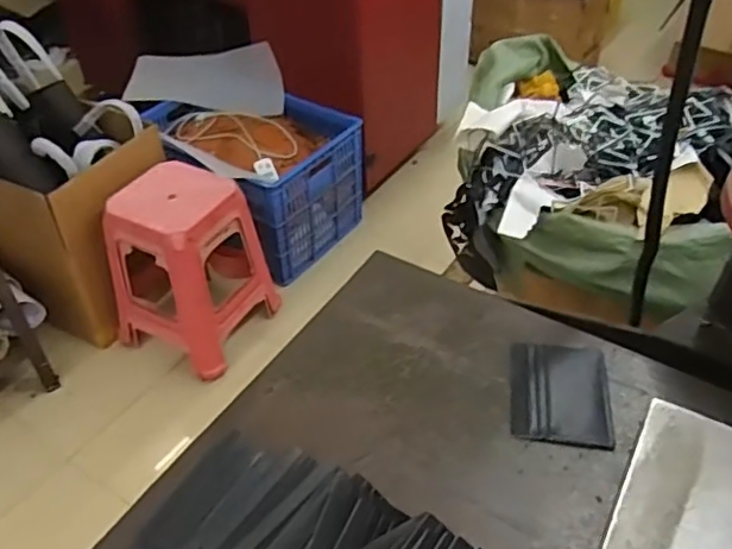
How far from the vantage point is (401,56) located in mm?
2212

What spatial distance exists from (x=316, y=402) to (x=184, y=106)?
1.940 m

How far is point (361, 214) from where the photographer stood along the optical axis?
2.367m

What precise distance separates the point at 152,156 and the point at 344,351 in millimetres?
1331

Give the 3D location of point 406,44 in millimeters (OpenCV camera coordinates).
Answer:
(136, -763, 2221)

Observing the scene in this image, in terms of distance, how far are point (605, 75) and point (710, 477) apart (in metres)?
1.168

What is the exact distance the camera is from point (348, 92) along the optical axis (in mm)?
2080

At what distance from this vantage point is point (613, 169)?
47.35 inches

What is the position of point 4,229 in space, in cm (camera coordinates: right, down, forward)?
(-92.0, -11.3, 170.0)

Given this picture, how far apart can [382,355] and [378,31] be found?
164.5cm

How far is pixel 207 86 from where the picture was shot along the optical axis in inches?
88.96

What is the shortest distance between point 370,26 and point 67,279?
44.41 inches

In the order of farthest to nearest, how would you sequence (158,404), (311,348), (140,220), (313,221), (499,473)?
1. (313,221)
2. (158,404)
3. (140,220)
4. (311,348)
5. (499,473)

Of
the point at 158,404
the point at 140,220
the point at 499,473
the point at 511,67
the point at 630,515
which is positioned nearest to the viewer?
the point at 630,515

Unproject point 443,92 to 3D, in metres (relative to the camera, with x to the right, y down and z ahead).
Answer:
(0.294, -0.689, 2.526)

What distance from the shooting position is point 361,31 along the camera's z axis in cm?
198.2

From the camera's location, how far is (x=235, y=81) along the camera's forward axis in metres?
2.222

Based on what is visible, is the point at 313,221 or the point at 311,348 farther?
the point at 313,221

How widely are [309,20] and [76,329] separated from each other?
44.35 inches

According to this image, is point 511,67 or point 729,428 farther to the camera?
point 511,67

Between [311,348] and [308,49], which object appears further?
[308,49]

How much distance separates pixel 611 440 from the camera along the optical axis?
555 mm

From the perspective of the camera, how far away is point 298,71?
6.954 feet
